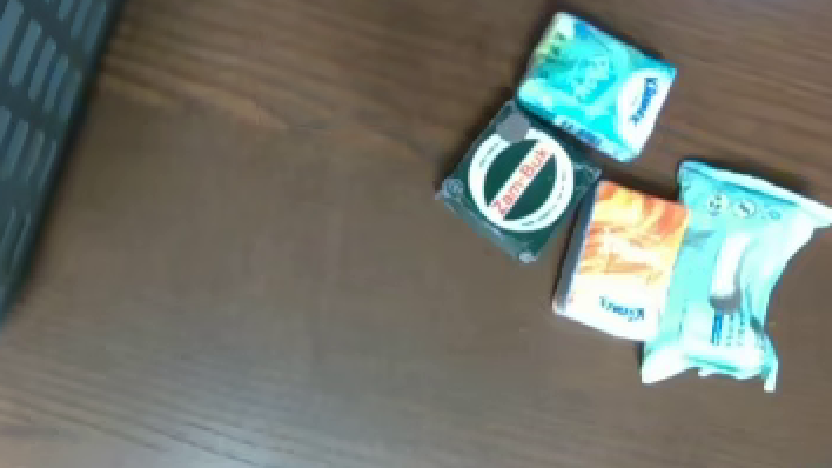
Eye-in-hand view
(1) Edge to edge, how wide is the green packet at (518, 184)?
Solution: 6.3 cm
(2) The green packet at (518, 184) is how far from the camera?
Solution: 40.2 cm
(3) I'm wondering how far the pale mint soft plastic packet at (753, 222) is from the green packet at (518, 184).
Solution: 12.5 cm
